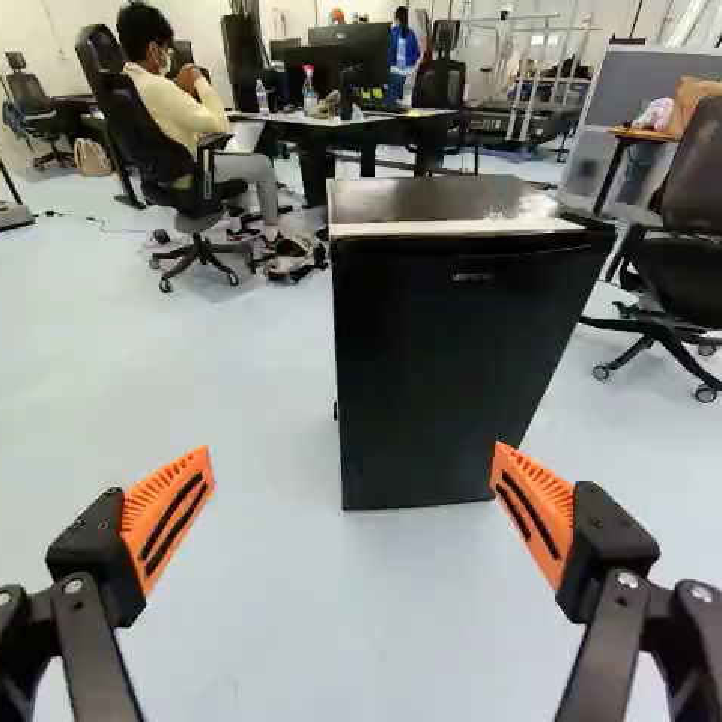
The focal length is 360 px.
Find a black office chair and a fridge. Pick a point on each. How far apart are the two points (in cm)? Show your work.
Black office chair: at (721, 188), depth ~ 125.3 cm
Fridge: at (459, 361), depth ~ 71.1 cm
Offset in the image plane ~ 129.6 cm
Depth offset = 125.3 - 71.1 = 54.2 cm
Total distance = sqrt(offset in the image plane**2 + depth offset**2) = sqrt(129.6**2 + 54.2**2) = 140.5 cm
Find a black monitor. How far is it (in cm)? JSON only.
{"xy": [321, 66], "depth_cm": 203.7}
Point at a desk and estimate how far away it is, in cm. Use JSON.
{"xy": [370, 124], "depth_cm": 186.2}
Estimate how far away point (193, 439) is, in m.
1.265
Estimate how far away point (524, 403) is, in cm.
80.5
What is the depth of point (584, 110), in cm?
283.6
